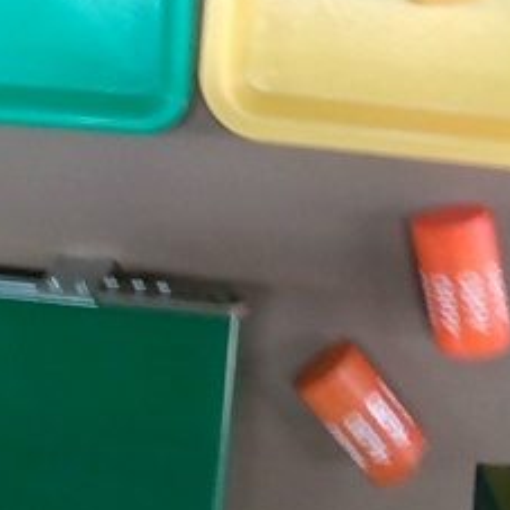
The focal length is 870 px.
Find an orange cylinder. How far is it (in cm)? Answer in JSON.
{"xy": [340, 383], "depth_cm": 52.1}
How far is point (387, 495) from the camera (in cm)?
57.1
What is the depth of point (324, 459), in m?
0.567
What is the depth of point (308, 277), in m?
0.542
